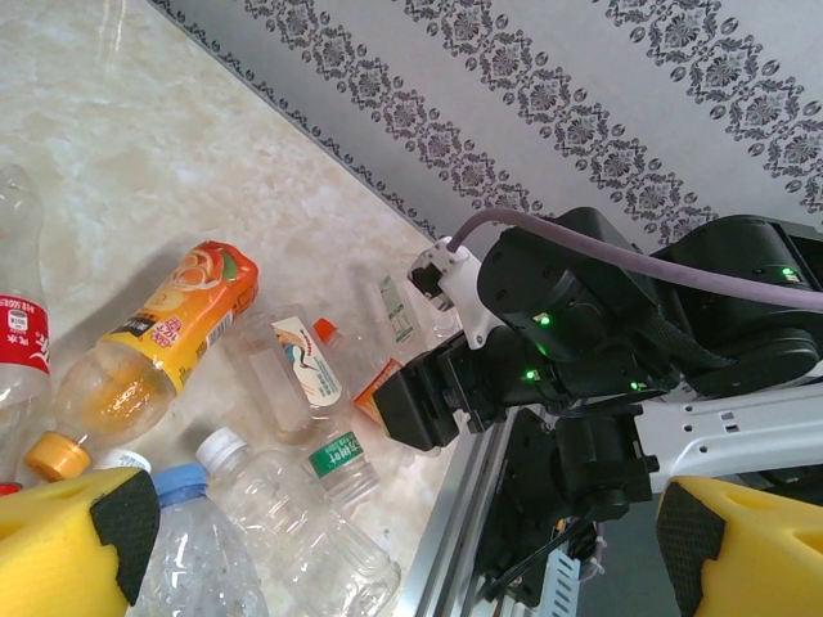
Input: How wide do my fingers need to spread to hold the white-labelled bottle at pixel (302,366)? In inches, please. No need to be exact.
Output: 3in
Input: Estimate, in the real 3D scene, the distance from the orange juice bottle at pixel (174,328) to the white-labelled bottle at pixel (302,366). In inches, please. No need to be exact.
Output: 4in
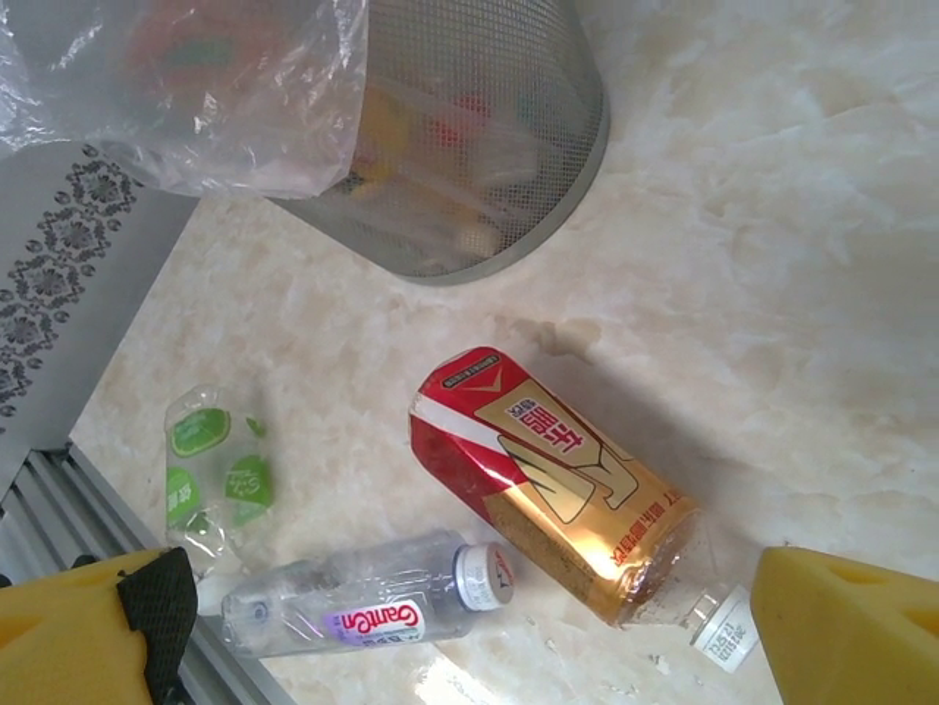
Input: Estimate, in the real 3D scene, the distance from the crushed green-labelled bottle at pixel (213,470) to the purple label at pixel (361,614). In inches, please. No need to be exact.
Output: 7in
